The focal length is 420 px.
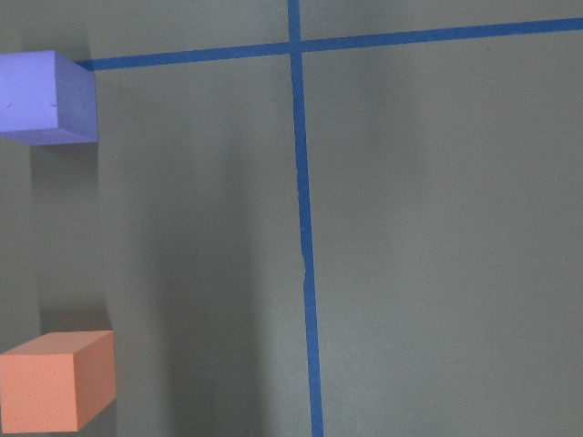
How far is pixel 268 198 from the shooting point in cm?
36.9

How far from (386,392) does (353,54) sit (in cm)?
29.5

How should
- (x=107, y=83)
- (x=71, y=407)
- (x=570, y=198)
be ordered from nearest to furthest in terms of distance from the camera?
1. (x=71, y=407)
2. (x=570, y=198)
3. (x=107, y=83)

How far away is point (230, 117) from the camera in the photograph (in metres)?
0.371

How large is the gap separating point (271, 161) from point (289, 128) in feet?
0.106

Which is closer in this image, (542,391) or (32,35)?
(542,391)

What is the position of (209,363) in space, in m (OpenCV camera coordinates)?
(-0.072, 0.130, 0.372)

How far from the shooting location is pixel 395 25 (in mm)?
362

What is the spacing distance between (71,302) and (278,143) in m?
0.235

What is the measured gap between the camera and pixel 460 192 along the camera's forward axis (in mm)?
359

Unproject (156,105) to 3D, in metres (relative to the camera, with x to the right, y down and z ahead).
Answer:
(-0.121, -0.100, 0.374)

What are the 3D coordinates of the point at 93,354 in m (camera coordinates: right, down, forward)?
(-0.162, 0.113, 0.344)

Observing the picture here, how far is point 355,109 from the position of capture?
0.364 m

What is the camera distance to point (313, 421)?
36.7 cm

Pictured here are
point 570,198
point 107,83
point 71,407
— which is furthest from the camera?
point 107,83

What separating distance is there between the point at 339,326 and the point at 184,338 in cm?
13.7

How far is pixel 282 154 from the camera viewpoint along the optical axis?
0.368m

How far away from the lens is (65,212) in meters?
0.379

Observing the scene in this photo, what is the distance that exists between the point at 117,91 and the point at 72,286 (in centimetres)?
18.0

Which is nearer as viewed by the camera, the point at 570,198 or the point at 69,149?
the point at 570,198

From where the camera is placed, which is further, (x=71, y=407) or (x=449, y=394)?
(x=449, y=394)

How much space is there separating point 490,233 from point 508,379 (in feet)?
0.412

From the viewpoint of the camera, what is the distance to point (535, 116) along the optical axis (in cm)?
35.5
